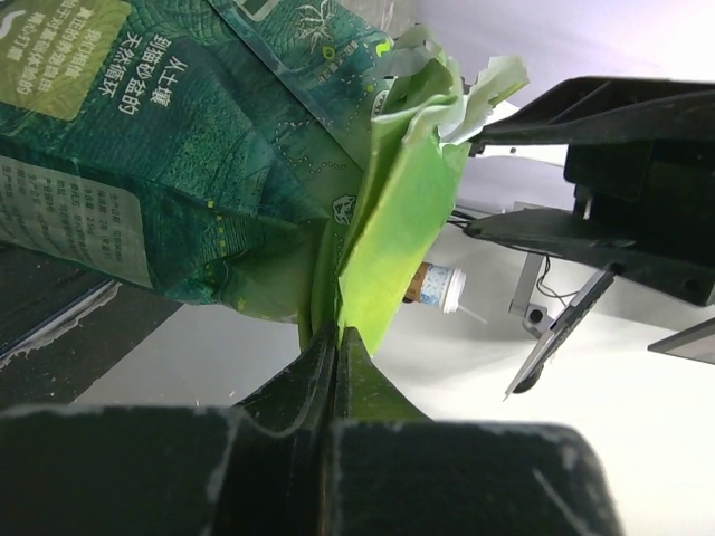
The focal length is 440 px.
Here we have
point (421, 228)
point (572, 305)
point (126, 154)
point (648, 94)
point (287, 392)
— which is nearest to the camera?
point (287, 392)

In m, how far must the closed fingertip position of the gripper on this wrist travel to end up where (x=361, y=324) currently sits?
0.009

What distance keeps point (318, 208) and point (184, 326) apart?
24.0cm

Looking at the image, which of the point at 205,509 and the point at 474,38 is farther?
the point at 474,38

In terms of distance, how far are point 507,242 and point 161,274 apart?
176 mm

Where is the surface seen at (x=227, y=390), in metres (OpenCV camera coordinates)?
(-0.125, 0.116, 0.422)

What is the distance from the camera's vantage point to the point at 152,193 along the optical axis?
122mm

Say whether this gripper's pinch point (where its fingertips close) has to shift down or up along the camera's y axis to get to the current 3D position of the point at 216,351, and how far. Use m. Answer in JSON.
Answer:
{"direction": "down", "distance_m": 0.053}

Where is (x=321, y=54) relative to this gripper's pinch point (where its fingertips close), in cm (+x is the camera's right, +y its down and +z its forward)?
(-0.7, -9.8, 1.3)

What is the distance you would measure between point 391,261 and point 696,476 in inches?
38.37

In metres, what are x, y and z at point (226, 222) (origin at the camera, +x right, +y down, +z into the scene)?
(-0.038, -0.014, 0.129)

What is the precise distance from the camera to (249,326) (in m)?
0.428

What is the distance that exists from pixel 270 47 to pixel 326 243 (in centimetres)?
7.4

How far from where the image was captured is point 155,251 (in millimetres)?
136

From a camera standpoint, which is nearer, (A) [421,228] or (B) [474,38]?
(A) [421,228]

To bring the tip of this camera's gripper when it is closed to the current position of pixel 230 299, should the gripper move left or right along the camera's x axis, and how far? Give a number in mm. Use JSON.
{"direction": "left", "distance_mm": 39}

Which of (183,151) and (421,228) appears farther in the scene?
(421,228)

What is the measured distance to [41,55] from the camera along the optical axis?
0.126m

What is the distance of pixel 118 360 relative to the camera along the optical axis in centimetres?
28.2

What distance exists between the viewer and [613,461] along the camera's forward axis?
85.9cm

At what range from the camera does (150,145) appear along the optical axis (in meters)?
0.121

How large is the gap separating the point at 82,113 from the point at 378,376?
0.361 ft

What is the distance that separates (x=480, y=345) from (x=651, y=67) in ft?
1.946

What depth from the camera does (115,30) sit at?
0.130m

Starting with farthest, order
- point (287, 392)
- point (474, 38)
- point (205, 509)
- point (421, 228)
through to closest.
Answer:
point (474, 38) > point (421, 228) > point (287, 392) > point (205, 509)

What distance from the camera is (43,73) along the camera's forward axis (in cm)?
12.5

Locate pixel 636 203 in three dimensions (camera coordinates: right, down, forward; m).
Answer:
(0.150, -0.036, 0.232)
